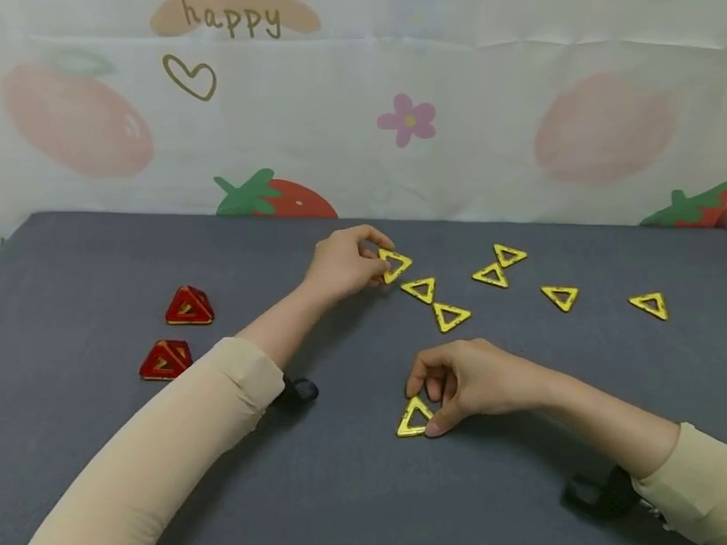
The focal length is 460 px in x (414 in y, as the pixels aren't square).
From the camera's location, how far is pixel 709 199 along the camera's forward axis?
593 mm

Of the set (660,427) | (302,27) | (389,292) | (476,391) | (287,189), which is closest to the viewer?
(660,427)

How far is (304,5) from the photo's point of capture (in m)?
0.429

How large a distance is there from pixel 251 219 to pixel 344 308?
0.767ft

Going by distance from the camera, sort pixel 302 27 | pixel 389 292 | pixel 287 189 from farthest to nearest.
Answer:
pixel 287 189 > pixel 389 292 > pixel 302 27

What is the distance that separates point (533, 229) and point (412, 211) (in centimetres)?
17.5

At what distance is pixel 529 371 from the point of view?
365mm

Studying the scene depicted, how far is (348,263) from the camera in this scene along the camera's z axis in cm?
44.3

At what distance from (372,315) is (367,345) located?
0.045 meters

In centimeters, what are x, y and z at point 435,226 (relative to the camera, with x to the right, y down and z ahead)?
(10.3, -7.2, 64.3)

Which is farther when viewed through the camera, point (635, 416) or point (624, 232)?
point (624, 232)

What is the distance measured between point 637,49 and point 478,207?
269 mm

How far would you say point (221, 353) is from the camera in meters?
0.354

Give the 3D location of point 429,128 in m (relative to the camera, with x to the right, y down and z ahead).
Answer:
(0.079, -0.193, 0.541)

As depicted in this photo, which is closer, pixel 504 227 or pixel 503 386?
pixel 503 386

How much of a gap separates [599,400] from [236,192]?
19.88 inches

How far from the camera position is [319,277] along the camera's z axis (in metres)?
0.421

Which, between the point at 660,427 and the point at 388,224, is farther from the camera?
the point at 388,224

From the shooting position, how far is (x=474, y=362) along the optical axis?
394mm

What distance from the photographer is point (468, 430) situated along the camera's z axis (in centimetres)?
42.8

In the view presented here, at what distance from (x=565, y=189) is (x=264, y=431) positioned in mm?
486

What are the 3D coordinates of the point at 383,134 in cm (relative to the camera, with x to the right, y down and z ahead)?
(2.4, -18.7, 55.4)

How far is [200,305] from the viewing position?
513 millimetres
